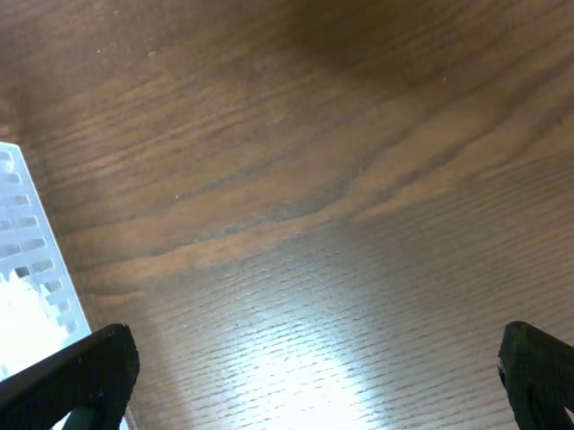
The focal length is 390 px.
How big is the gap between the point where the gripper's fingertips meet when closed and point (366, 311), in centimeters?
14.7

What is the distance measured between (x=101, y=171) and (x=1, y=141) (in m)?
0.067

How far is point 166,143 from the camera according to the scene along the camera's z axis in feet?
0.785

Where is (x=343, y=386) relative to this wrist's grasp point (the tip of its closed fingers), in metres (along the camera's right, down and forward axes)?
(0.030, 0.073, 0.146)

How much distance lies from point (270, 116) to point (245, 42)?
45 mm

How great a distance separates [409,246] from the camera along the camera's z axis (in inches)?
8.89

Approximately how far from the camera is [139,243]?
0.248 m

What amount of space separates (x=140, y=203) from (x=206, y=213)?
0.042 m

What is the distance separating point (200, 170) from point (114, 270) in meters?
0.086

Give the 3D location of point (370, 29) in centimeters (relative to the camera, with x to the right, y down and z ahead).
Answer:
(4.7, -10.6, 21.6)

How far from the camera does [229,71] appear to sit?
23.0 centimetres

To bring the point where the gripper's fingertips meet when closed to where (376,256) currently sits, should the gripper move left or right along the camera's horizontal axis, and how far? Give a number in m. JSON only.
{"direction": "right", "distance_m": 0.048}

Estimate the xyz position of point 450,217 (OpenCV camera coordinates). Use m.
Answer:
(0.096, 0.002, 0.221)

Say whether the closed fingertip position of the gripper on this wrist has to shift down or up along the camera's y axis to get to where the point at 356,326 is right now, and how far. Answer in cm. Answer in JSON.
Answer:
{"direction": "down", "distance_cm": 3.4}

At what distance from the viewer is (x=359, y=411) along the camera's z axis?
9.48 inches

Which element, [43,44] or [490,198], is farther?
[43,44]

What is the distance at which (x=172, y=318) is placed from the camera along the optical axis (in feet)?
0.823

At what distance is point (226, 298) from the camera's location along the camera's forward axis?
9.63 inches

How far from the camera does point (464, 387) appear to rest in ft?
0.755

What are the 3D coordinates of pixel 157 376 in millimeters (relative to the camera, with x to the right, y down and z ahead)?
(-84, 105, 257)

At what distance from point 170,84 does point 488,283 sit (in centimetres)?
22.3

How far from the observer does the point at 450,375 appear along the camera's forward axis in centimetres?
23.1

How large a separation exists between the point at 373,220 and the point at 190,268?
116 mm

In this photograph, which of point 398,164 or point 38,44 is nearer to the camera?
point 398,164
